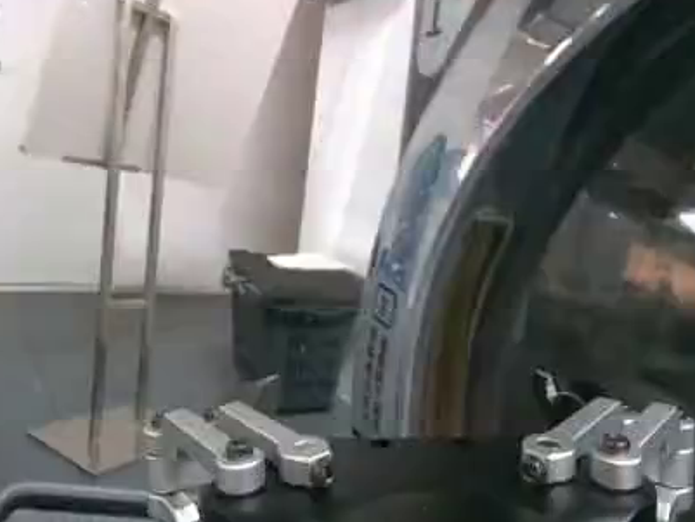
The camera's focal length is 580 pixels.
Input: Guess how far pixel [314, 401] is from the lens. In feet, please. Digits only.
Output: 5.4
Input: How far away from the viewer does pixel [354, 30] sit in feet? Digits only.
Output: 6.4
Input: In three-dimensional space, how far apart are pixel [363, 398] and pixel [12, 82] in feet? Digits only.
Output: 9.4
